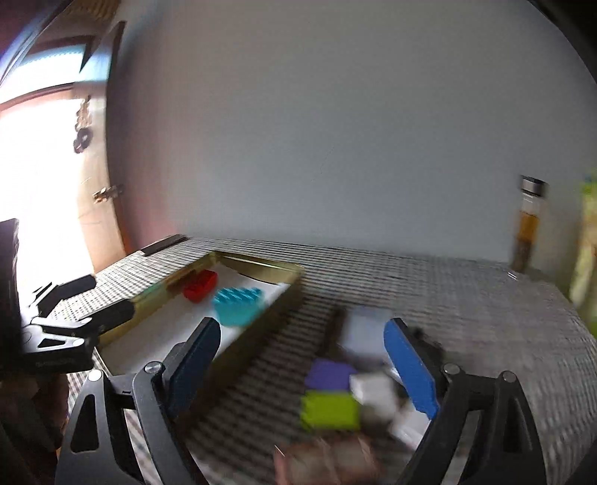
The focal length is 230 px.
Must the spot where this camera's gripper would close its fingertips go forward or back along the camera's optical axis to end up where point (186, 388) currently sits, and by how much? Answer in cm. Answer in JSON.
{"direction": "back", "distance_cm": 6.1}

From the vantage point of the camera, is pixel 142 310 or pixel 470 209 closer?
pixel 142 310

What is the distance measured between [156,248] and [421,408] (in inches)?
28.02

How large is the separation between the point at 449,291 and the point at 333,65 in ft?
1.647

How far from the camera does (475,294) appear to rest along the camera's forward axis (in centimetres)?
30.1

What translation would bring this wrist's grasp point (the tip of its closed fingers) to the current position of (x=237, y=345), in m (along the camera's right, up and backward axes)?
(-0.064, -0.053, -0.081)

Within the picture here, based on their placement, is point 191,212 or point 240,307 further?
point 191,212

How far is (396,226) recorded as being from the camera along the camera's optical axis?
46.0cm

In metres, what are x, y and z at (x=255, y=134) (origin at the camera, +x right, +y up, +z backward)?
(-0.113, 0.299, -0.498)

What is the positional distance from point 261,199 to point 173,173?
0.371m

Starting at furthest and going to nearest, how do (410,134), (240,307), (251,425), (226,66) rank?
(226,66) > (410,134) > (240,307) > (251,425)

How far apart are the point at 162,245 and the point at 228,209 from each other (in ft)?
0.782

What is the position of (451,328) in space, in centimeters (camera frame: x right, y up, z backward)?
(19.9, -9.6, -24.5)

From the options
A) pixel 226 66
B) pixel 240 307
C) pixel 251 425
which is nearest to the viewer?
pixel 251 425

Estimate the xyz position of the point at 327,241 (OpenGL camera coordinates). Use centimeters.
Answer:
(6.1, 3.5, -53.9)

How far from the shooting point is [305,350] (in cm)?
24.6

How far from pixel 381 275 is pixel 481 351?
0.221m

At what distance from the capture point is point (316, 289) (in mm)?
365

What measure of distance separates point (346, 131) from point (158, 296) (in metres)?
0.469

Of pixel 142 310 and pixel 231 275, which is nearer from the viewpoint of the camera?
pixel 142 310

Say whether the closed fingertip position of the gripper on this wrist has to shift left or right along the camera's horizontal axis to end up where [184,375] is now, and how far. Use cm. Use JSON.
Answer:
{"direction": "left", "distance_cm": 4.5}

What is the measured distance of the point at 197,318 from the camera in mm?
296

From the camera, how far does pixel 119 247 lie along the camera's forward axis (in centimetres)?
79.8

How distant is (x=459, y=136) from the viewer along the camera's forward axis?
32.6cm

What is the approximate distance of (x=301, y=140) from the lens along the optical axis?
0.464m

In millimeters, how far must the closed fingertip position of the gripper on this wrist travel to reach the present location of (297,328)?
164

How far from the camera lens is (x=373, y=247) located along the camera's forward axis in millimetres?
498
